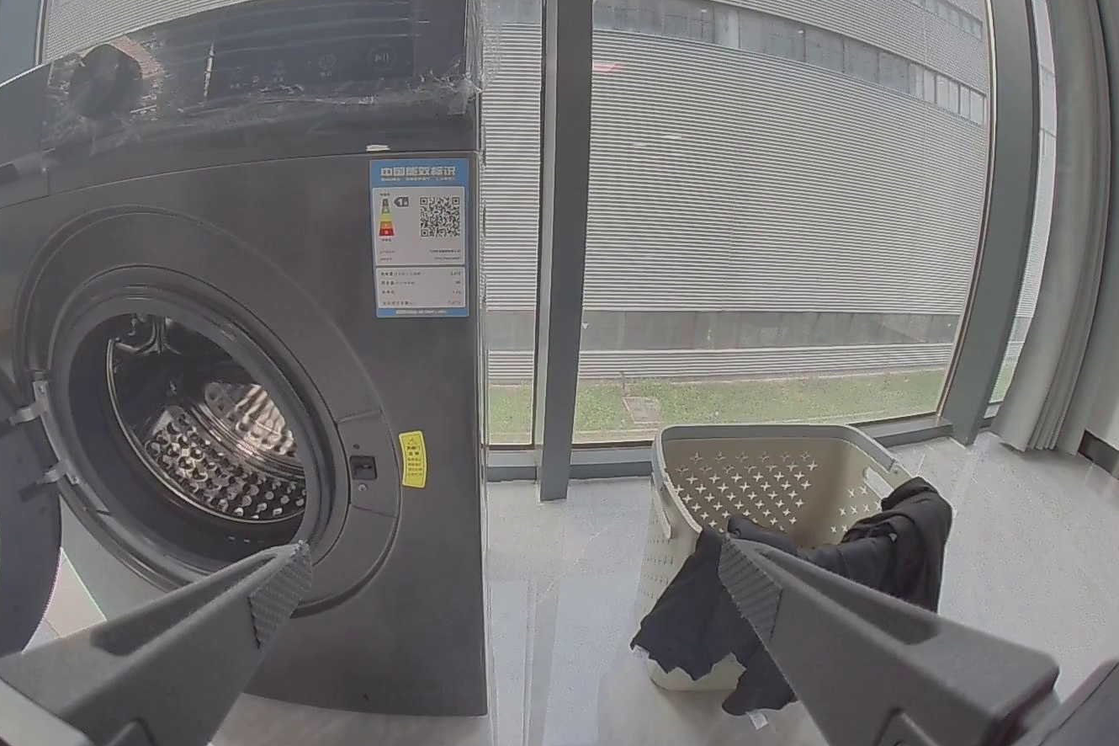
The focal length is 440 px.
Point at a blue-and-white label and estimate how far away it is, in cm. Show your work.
Location: (421, 237)
Edges: (421, 157), (421, 317)
Span in the image = 317 - 157 = 160 px
Actual span: about 10.9 cm
Distance = focal length * actual span / span in the image = 440 * 10.9 / 160 = 30.0 cm
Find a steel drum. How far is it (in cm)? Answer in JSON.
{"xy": [203, 441], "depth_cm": 45.3}
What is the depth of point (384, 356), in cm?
31.3
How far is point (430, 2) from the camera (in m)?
0.243
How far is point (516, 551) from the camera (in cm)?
82.8
